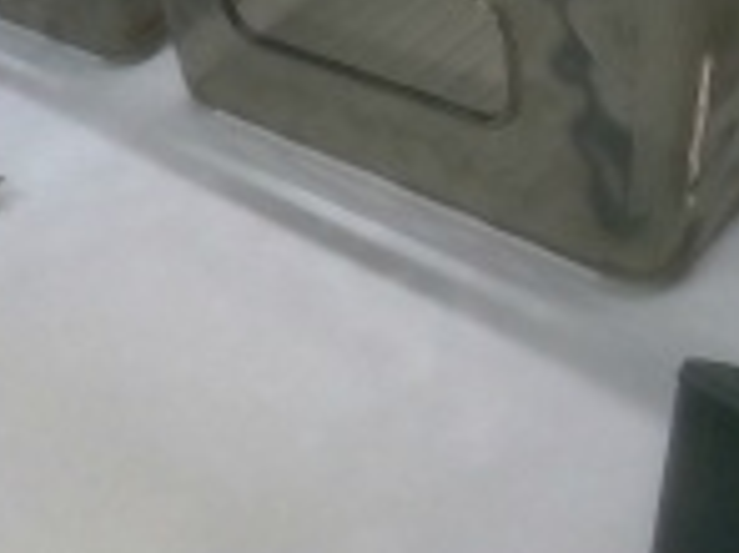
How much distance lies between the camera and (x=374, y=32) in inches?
10.74

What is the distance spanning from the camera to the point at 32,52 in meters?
0.348

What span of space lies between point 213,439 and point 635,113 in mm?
102

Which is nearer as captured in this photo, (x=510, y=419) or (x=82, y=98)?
(x=510, y=419)

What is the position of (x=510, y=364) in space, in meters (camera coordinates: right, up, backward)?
(0.028, -0.018, -0.230)

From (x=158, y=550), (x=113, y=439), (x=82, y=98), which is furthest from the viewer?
(x=82, y=98)

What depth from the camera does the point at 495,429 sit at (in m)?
0.219

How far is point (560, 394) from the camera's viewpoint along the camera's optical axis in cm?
22.3

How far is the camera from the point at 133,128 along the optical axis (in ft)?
1.014

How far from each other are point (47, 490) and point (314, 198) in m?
0.100

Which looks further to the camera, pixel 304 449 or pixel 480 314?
pixel 480 314

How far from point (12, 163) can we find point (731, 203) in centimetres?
18.7

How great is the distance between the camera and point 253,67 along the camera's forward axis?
28.0 centimetres

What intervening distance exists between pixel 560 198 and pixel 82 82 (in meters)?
0.163

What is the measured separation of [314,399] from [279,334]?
0.021 metres

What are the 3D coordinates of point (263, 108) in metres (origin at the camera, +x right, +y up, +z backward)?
(-0.028, 0.044, -0.290)

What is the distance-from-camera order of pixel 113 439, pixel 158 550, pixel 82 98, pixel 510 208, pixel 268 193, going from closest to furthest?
pixel 158 550 → pixel 113 439 → pixel 510 208 → pixel 268 193 → pixel 82 98

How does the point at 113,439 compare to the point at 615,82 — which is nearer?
the point at 615,82

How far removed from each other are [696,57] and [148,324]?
0.416ft

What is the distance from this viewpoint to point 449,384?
0.228 m

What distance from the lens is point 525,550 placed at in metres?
0.199

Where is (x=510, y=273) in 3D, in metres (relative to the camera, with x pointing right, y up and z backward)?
(0.030, 0.000, -0.249)

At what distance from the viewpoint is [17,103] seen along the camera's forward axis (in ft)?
1.071
